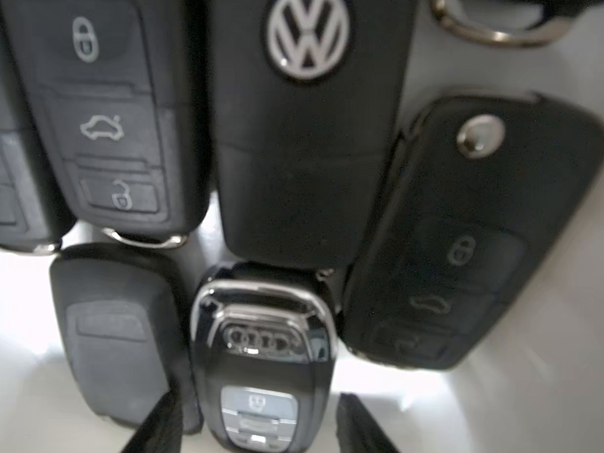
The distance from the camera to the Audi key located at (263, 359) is 8 cm.
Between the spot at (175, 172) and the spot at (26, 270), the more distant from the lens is the spot at (26, 270).
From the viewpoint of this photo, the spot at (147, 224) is 7 cm away.
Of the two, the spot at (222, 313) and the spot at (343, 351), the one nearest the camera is the spot at (222, 313).
